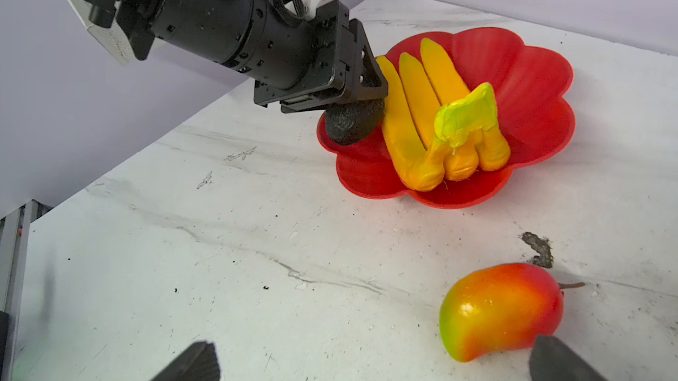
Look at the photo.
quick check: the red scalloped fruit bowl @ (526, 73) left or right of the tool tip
right
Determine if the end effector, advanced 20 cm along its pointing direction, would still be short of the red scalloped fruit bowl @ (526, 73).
yep
